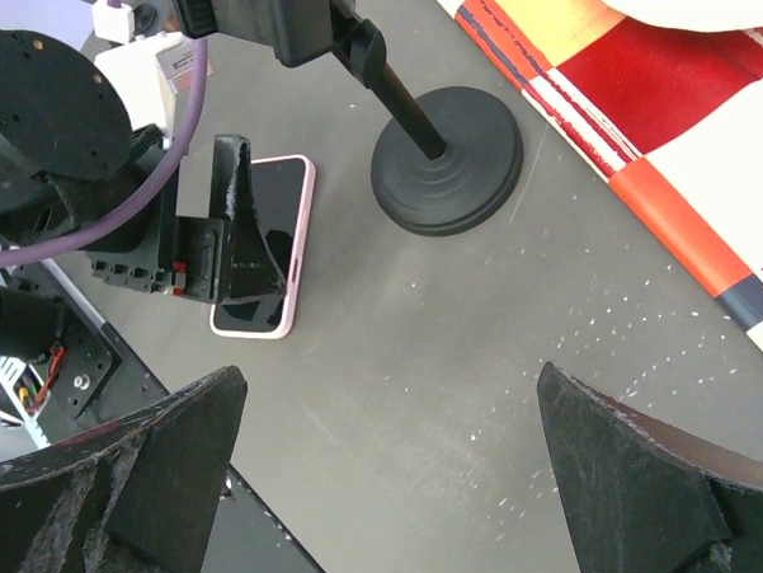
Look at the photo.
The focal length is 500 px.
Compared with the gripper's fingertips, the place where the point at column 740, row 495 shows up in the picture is lower.
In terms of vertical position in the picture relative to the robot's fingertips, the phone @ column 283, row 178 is further up.
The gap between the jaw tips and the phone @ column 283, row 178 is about 12.1 inches.
